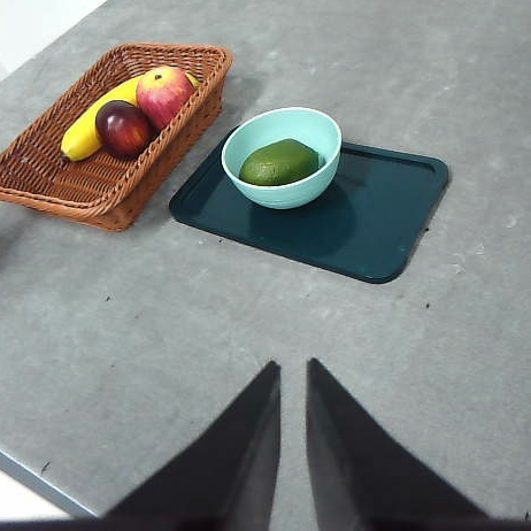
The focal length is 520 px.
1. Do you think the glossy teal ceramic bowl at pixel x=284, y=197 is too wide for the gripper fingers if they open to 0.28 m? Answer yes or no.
no
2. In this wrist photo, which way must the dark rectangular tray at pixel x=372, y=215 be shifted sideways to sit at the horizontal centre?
left
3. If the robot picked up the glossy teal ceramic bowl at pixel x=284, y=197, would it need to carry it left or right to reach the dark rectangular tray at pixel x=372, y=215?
right
